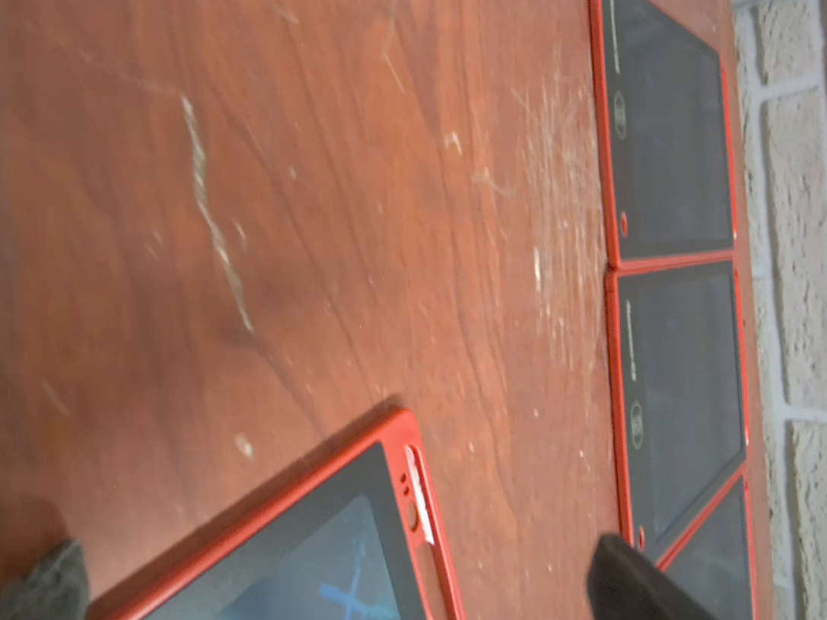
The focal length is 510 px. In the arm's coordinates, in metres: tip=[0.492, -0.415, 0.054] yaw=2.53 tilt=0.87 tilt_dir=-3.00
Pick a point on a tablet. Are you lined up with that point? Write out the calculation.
Tablet: at (666, 164)
Where the gripper would land, going straight down: (256, 504)
Error right in the picture ≈ 0.272 m
Error up in the picture ≈ 0.120 m
Picture right, in the arm's axes = (cos(yaw), sin(yaw)) = (cos(2.53), sin(2.53)) = (-0.819, 0.574)
Picture up, in the arm's axes = (-sin(yaw), cos(yaw)) = (-0.574, -0.819)
Move = error right · picture right + error up · picture up = 0.272 · (-0.819, 0.574) + 0.120 · (-0.574, -0.819) = (-0.292, 0.058) m
New position = tip + move = (0.492, -0.415) + (-0.292, 0.058) = (0.200, -0.357) m
Distance to move = √((-0.292)² + 0.058²) = 0.298 m
Lined up (within 0.02 m)? 0.298 ≥ 0.02, so no
